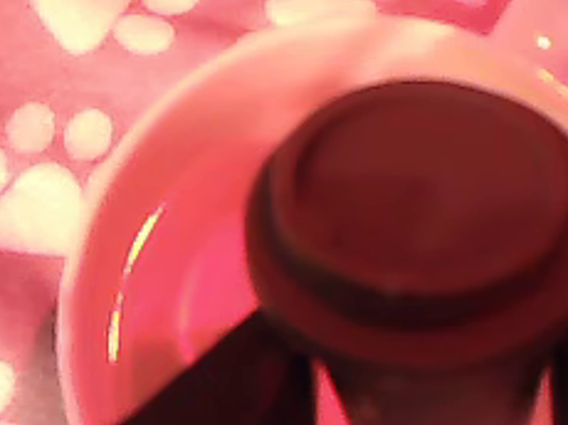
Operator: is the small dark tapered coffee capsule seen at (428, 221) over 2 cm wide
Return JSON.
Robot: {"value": true}
